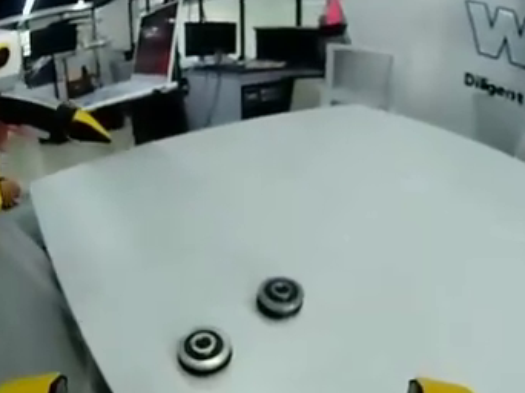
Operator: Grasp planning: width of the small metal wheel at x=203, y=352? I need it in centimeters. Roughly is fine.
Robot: 4 cm
